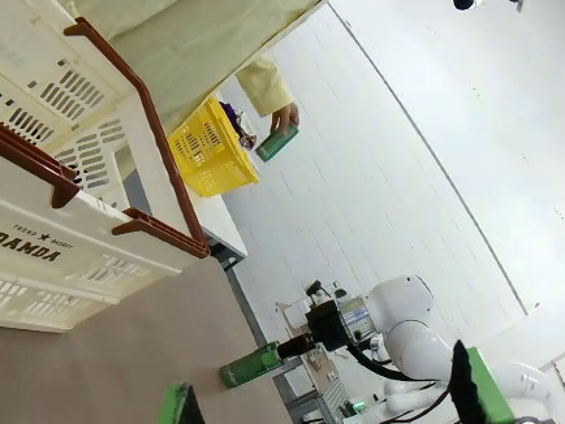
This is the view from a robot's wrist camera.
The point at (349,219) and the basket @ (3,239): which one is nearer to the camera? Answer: the basket @ (3,239)
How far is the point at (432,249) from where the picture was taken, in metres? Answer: 4.411m
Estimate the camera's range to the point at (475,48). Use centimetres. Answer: 448.5cm
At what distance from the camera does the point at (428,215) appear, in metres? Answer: 4.463m
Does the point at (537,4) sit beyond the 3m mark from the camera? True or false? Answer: true
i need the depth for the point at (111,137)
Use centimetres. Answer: 55.1cm
